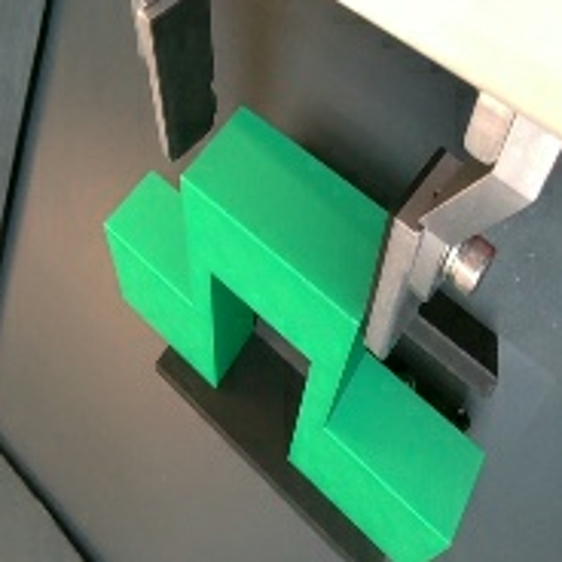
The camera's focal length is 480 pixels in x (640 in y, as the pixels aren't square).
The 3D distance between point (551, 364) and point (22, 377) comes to 31.2 centimetres.
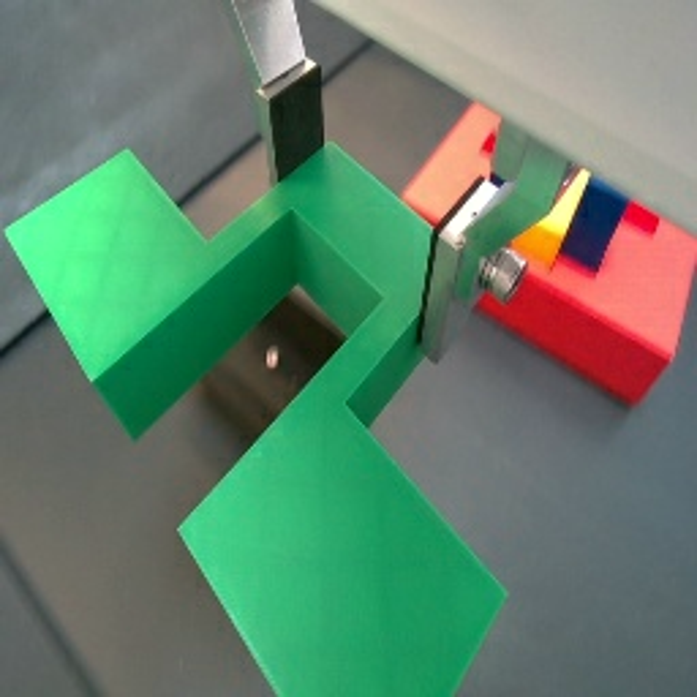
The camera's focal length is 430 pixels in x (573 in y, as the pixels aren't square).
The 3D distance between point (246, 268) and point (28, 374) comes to 31.1 centimetres.
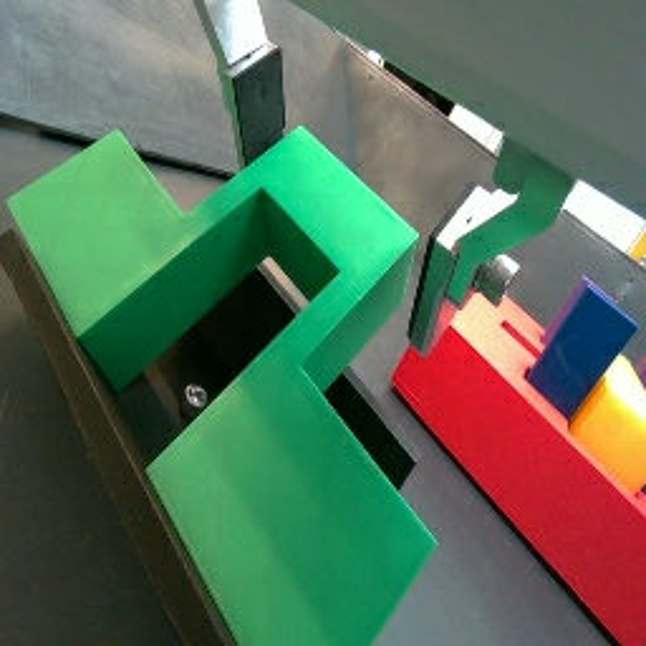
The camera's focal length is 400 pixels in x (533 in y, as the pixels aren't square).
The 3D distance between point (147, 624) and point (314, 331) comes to 7.6 centimetres.
